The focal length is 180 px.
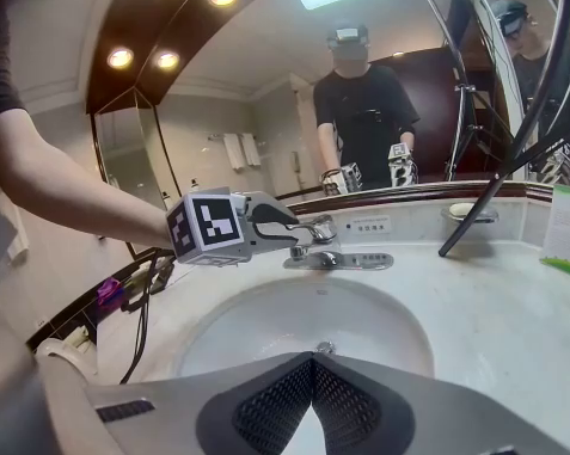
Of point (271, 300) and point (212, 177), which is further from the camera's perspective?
point (212, 177)

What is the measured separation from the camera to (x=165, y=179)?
4.361 feet

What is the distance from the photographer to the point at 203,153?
5.148 ft

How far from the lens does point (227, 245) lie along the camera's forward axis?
0.203 m

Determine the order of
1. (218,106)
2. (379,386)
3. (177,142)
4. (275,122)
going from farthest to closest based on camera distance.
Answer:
(275,122)
(218,106)
(177,142)
(379,386)

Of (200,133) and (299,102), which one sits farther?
(299,102)

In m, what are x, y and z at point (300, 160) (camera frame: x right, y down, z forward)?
(0.156, -0.736, 1.967)

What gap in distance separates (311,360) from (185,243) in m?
0.170

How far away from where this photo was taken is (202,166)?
155.4 centimetres

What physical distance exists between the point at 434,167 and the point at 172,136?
2091mm

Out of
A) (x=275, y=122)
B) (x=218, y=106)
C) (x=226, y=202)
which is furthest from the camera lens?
(x=275, y=122)

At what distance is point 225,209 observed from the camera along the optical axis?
21.4 cm

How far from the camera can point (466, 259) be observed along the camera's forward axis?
0.232 meters

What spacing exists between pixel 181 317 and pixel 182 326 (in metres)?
0.049

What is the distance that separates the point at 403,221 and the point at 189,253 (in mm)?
406

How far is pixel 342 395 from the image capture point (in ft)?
0.201

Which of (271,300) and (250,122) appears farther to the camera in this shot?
(250,122)

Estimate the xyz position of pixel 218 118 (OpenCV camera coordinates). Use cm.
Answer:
(-67.7, -108.3, 169.9)

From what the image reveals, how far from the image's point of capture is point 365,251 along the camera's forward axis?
0.398 metres

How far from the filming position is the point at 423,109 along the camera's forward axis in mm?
1049

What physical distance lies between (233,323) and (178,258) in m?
0.203

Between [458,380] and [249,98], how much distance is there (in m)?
2.558

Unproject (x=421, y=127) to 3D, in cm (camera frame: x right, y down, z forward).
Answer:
(99.4, -82.4, 109.7)
